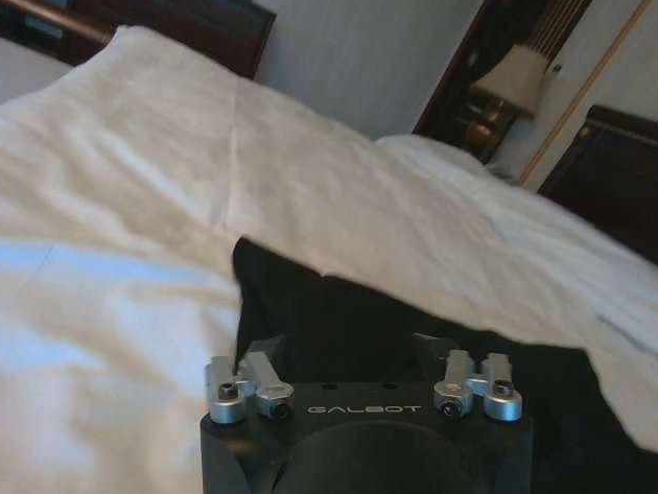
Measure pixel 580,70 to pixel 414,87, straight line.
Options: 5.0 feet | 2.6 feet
5.0 feet
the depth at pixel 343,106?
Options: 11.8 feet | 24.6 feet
11.8 feet
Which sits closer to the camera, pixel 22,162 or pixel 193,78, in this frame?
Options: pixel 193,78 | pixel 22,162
pixel 22,162
